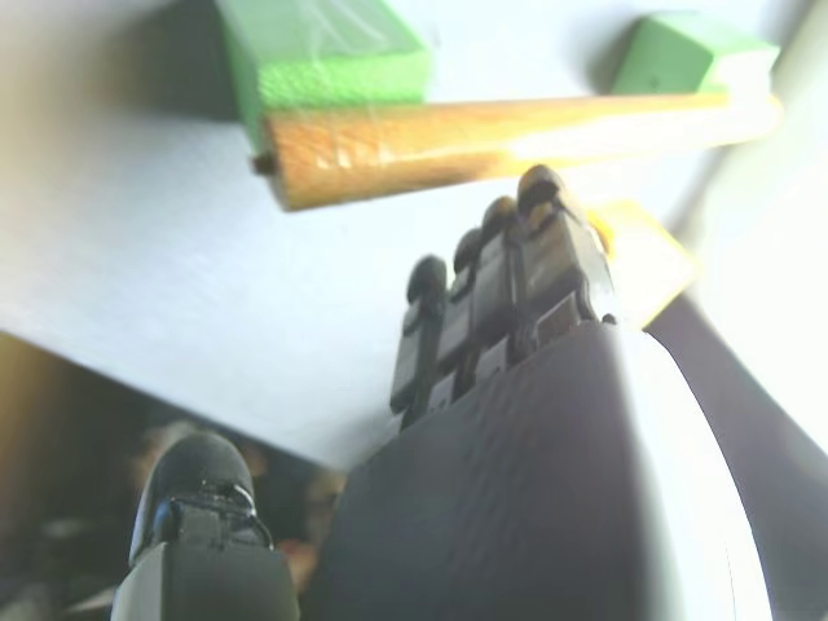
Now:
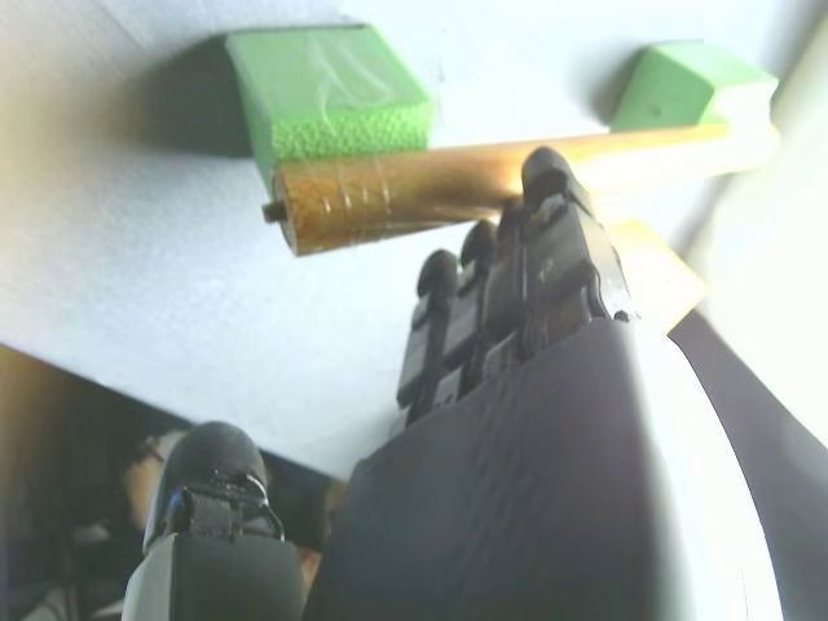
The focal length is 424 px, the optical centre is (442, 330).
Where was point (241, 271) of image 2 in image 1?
[230, 244]
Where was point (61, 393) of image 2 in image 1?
[46, 371]
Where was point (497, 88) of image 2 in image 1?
[493, 55]
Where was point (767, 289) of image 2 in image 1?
[762, 271]
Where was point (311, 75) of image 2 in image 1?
[301, 24]
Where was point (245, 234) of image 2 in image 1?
[234, 205]
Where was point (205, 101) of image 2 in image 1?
[191, 60]
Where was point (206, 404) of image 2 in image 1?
[196, 384]
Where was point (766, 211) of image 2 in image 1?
[761, 192]
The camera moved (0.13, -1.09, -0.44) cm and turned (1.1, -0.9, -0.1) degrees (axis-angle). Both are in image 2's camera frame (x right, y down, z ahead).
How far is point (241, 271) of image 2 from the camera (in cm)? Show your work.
Match in image 1: (230, 244)
Lens distortion: small
Without the rotation = (230, 244) rotated by (-1.1, 0.9, 0.1) degrees = (239, 253)
Shift in y = 253 − 271 = -18 px
Pixels from centre = 253 − 330 = -77 px
Depth = (focal length × move down − pixels from centre × move ahead) ÷ shift = (424 × (-1.09) − (-77) × (-0.44)) ÷ (-18) = (-462.16 − 33.88) ÷ (-18) = -496.04 ÷ (-18) = 27.6 cm
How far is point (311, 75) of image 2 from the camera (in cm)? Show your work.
Match in image 1: (301, 24)
Lens distortion: small
Without the rotation = (301, 24) rotated by (-1.1, 0.9, 0.1) degrees = (311, 37)
Shift in y = 37 − 75 = -38 px
Pixels from centre = 37 − 330 = -293 px
Depth = (focal length × move down − pixels from centre × move ahead) ÷ shift = (424 × (-1.09) − (-293) × (-0.44)) ÷ (-38) = (-462.16 − 128.92) ÷ (-38) = -591.08 ÷ (-38) = 15.6 cm
